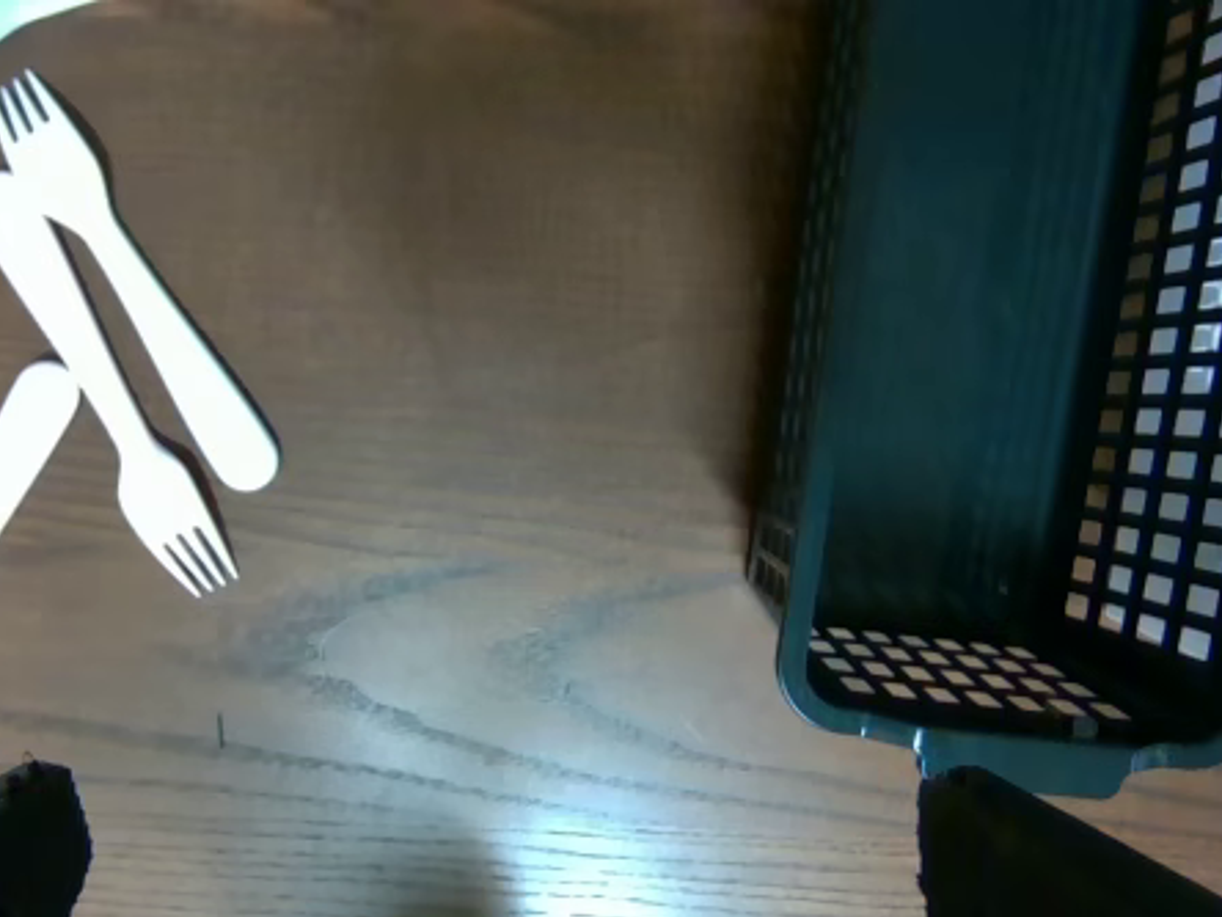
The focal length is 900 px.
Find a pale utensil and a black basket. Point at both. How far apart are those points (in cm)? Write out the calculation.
Pale utensil: at (50, 155), depth ≈ 30.2 cm
Black basket: at (1083, 210), depth ≈ 30.0 cm
Gap across the image ≈ 35.1 cm
Depth gap = 30.2 − 30.0 = 0.2 cm
Straight-line distance = √(gap across the image² + depth gap²) = √(35.1² + 0.2²) = 35.1 cm
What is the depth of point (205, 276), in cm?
30.7
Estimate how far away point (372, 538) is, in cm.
31.6
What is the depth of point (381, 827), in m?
0.327
